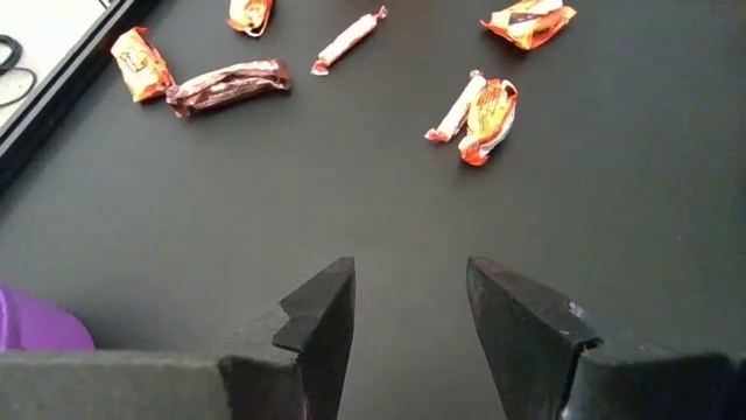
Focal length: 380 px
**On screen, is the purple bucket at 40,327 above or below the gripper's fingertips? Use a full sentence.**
The purple bucket at 40,327 appears below the gripper's fingertips in the image.

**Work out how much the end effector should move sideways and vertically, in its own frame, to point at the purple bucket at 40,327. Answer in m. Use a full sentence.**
The alignment correction needed for the purple bucket at 40,327 in the end effector's frame is 0.182 m to the left and 0.064 m down.

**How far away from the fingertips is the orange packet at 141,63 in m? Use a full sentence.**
Distance from the claw tips to the orange packet at 141,63 is estimated at 0.329 m.

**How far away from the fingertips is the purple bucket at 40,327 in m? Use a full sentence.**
Distance from the claw tips to the purple bucket is estimated at 0.203 m.

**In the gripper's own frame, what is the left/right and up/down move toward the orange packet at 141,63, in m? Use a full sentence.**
In the gripper's own frame, pointing the fingers straight at the orange packet at 141,63 calls for a shift of 0.210 m to the left and 0.067 m up.

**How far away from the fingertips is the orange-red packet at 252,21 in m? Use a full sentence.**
Distance from the claw tips to the orange-red packet at 252,21 is estimated at 0.328 m.

